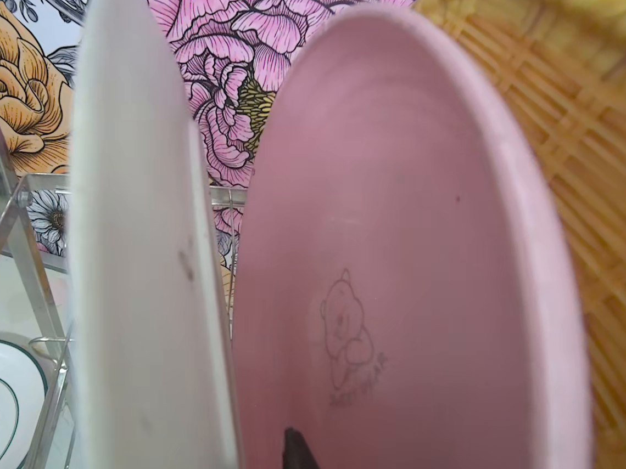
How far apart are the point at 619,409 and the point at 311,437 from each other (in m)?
0.11

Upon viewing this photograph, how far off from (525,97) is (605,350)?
6.8cm

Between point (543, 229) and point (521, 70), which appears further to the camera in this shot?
point (521, 70)

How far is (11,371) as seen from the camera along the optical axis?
39.9cm

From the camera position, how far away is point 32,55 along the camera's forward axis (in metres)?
0.37

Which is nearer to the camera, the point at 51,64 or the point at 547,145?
the point at 547,145

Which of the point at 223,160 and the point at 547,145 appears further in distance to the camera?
the point at 223,160

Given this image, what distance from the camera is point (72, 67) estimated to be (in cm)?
37.9

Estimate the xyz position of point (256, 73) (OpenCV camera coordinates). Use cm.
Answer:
(-6.2, -15.5, 38.0)

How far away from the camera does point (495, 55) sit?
0.14 metres

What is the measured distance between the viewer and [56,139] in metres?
0.43

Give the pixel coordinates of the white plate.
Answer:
(139,236)

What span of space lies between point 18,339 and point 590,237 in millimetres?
582

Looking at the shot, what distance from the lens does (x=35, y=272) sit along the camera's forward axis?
22.3cm

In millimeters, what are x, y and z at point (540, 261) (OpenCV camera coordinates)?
(36, 4, 69)

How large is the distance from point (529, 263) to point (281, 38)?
0.35m

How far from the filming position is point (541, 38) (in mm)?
119

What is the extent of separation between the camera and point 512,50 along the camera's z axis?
129mm
